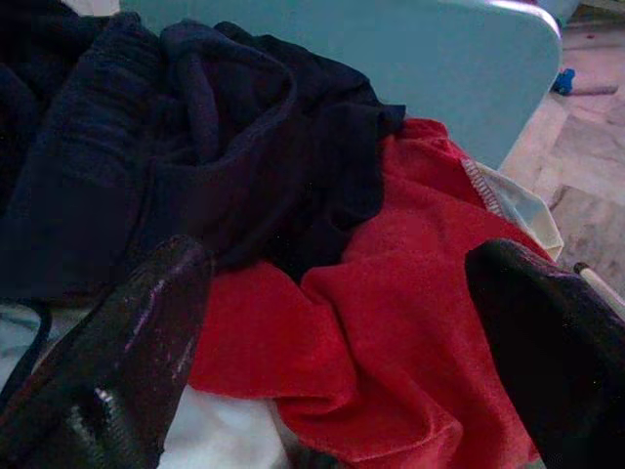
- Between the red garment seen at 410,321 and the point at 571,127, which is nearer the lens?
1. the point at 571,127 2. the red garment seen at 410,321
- 2
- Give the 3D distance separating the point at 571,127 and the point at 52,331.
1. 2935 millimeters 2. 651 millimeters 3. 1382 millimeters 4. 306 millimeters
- 3
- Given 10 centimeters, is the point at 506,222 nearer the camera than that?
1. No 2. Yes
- 1
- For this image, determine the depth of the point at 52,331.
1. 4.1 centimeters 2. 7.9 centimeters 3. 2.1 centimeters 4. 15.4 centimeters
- 4
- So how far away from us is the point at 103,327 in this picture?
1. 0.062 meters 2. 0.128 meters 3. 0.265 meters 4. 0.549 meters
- 1
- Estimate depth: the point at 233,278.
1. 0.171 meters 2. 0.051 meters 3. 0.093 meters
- 1
